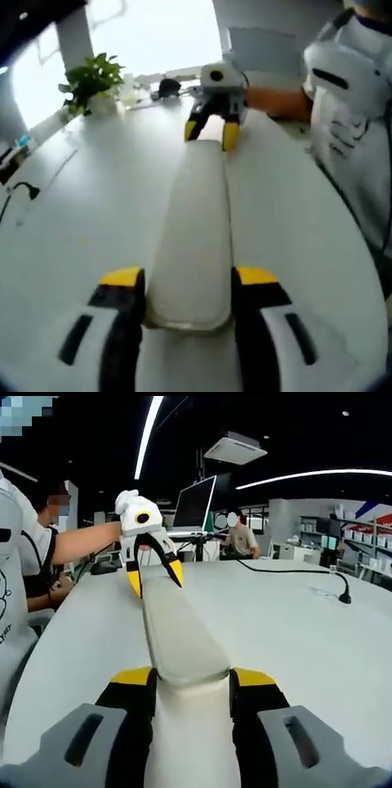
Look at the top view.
In this photo, of the leafy green plant near (x=92, y=80) and the case near (x=193, y=233), the more distant one is the leafy green plant.
The camera depth at the white table near (x=78, y=245) is 0.174 m.
Pixel (x=71, y=307) appears at a camera distance of 0.114 m.
The segment joining the leafy green plant near (x=92, y=80) and the white table near (x=78, y=245) has a length of 0.852 m.
The camera sees pixel (x=214, y=142) at a depth of 0.249 m.
The distance between the camera and pixel (x=278, y=137) comes out to 0.300 m.
